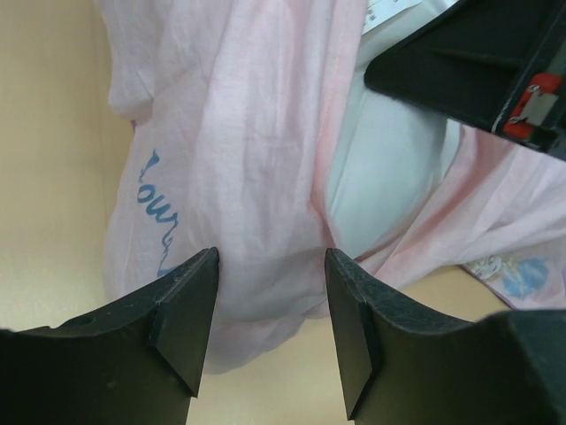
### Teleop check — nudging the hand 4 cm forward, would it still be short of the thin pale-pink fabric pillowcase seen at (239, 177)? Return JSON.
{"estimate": false}

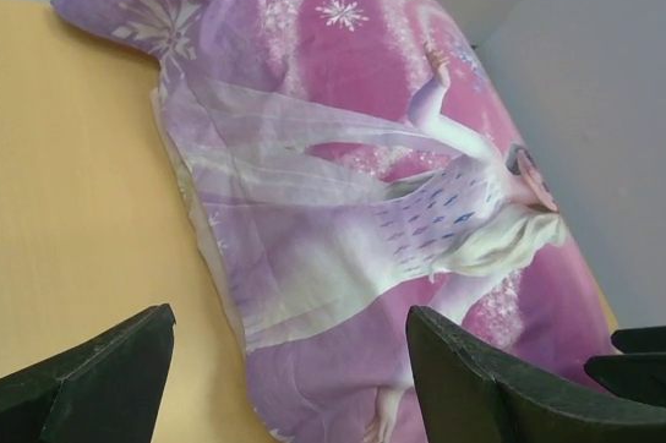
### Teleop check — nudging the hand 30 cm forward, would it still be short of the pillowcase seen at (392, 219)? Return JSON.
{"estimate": false}

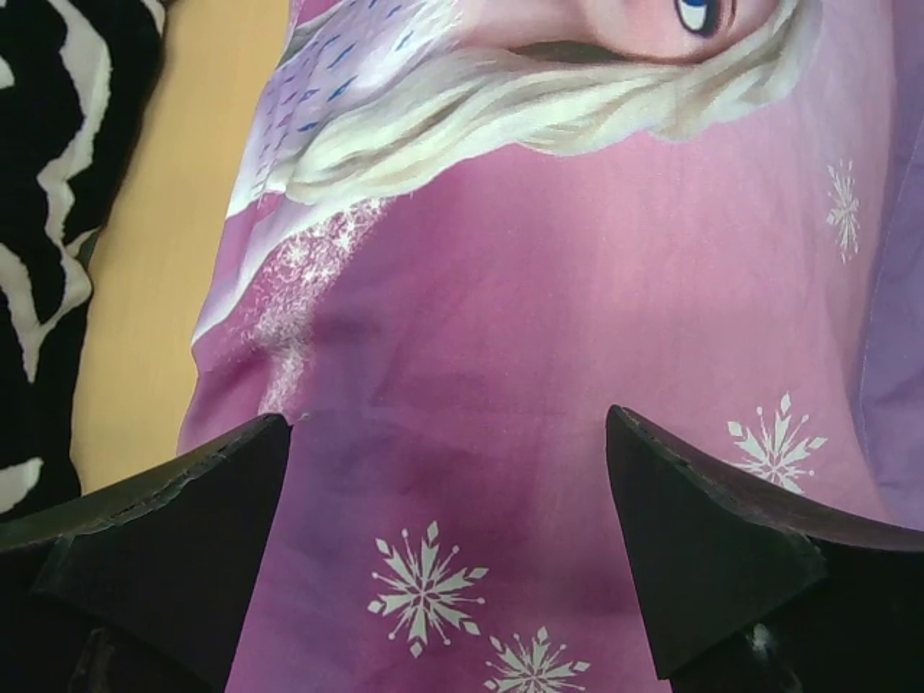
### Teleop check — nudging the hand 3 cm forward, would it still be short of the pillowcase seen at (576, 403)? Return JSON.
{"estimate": false}

